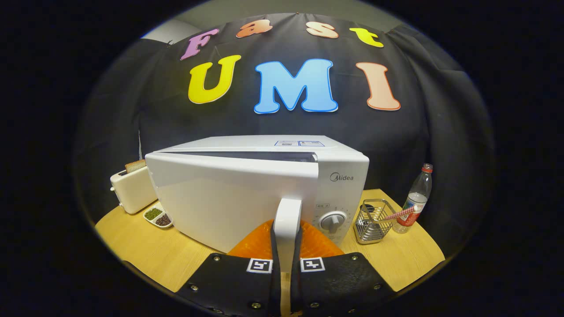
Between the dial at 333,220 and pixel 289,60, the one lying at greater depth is pixel 289,60.
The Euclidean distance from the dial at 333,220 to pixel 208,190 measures 16.7 centimeters.
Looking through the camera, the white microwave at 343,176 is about 16.2 centimeters away.
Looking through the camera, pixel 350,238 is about 27.9 centimeters away.
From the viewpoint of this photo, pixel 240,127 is 56.9 centimeters away.
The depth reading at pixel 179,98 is 53.8 centimeters.
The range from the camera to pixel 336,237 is 20.5 centimeters.
